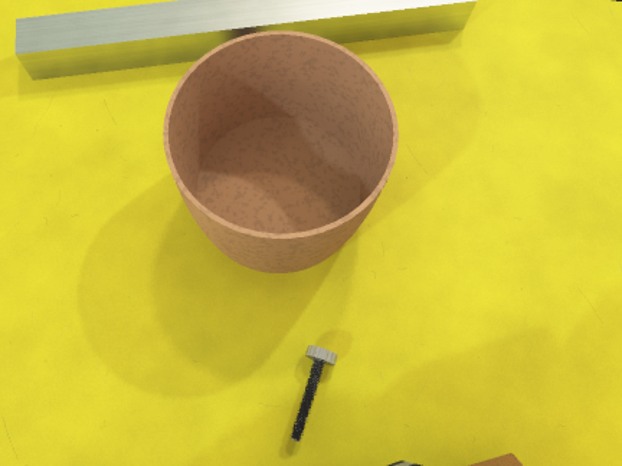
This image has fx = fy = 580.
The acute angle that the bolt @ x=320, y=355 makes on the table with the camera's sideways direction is 72 deg.
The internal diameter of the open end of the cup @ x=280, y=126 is 9.1 centimeters.
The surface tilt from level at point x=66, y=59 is 90 deg.
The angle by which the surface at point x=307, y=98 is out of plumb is 5 deg.
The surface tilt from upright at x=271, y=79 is 3 deg.
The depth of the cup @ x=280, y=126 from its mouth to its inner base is 6.4 centimeters.
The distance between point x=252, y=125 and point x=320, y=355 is 12.4 centimeters.
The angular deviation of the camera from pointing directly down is 19 deg.
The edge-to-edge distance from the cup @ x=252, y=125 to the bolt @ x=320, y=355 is 3.5 centimeters.
